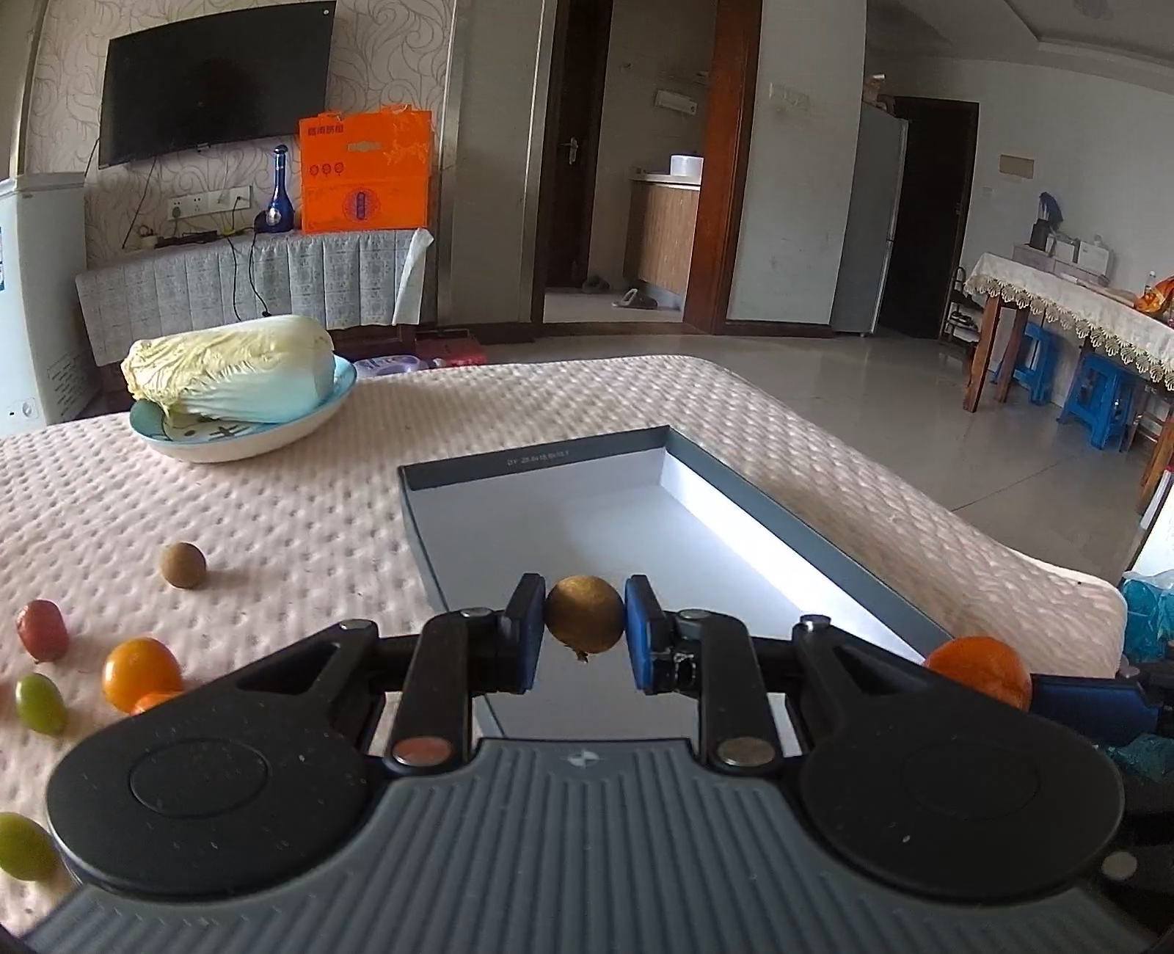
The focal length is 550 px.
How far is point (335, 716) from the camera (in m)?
0.066
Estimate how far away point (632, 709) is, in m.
0.198
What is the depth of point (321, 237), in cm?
140.6
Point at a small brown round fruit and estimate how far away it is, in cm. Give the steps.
Location: (585, 610)
Edges: (559, 640), (612, 587)
Size in the image = √((612 - 559)² + (640 - 587)²) = 75 px
Real size ≈ 1.9 cm
Depth = focal length · real size / size in the image = 550 · 1.9 / 75 = 13.9 cm
